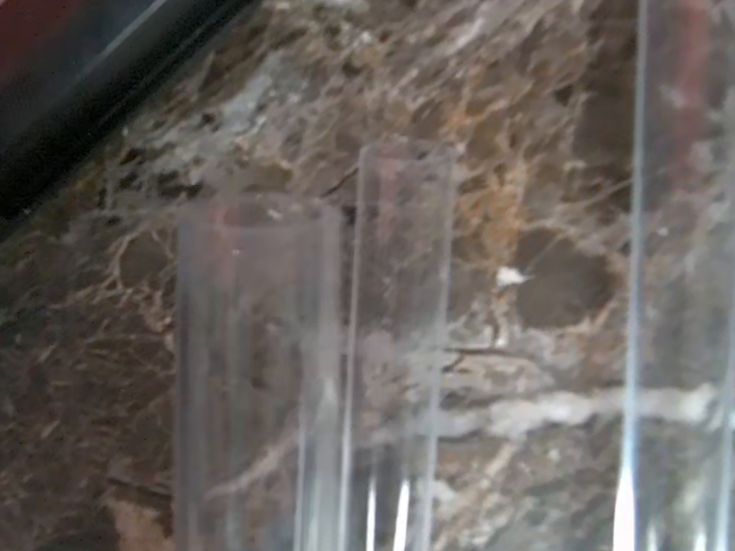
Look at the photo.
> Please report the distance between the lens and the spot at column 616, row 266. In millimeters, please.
121
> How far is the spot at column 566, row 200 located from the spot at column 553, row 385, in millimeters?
30
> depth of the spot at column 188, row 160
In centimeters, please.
11.4
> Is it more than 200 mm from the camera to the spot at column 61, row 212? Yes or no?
No
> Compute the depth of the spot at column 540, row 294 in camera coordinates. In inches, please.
4.7
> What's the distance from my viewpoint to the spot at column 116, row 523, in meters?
0.110
